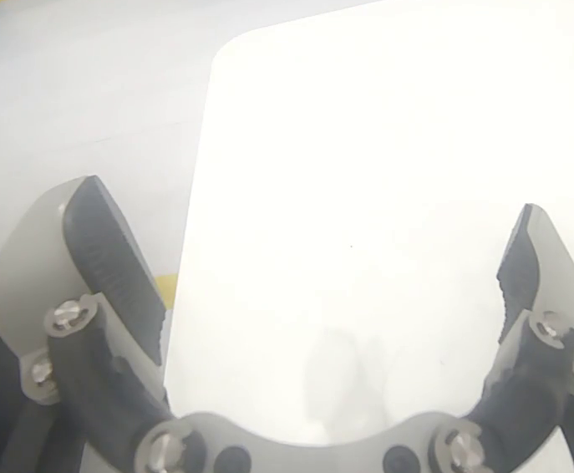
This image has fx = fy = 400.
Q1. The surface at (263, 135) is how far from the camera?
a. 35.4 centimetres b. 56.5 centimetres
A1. a. 35.4 centimetres

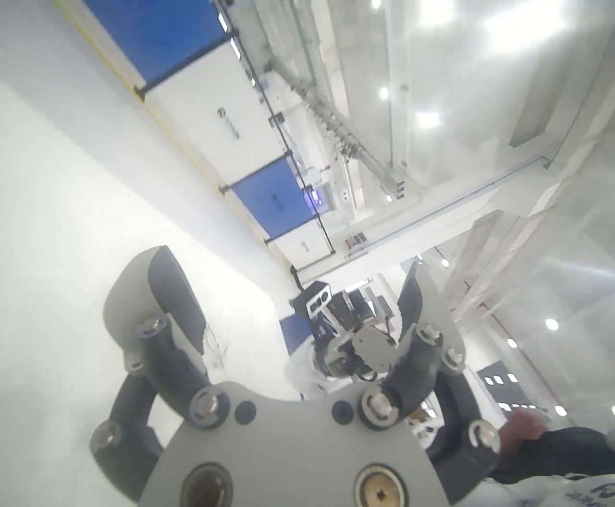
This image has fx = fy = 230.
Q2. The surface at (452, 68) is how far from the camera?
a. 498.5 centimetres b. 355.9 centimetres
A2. b. 355.9 centimetres

